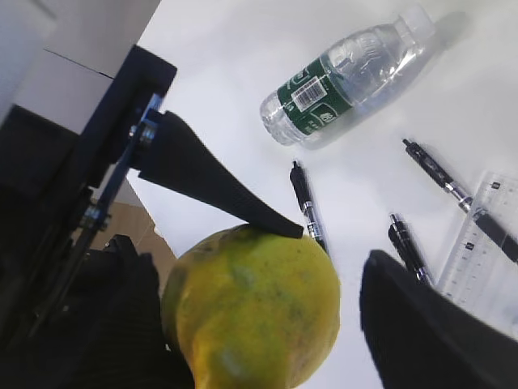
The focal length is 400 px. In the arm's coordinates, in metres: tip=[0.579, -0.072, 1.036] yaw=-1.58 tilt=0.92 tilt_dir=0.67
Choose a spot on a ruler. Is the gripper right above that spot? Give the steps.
Ruler: at (479, 277)
Where the gripper would land: (456, 268)
Error right in the picture ≈ 0.015 m
Error up in the picture ≈ -0.007 m
Picture right, in the arm's axes = (cos(yaw), sin(yaw)) = (cos(-1.58), sin(-1.58)) = (-0.009, -1.000)
Picture up, in the arm's axes = (-sin(yaw), cos(yaw)) = (1.000, -0.009)
Move = error right · picture right + error up · picture up = 0.015 · (-0.009, -1.000) + (-0.007) · (1.000, -0.009) = (-0.007, -0.015) m
New position = tip + move = (0.579, -0.072) + (-0.007, -0.015) = (0.572, -0.087) m
Length of the move = √((-0.007)² + (-0.015)²) = 0.017 m
Lined up (within 0.02 m)? 0.017 < 0.02, so yes
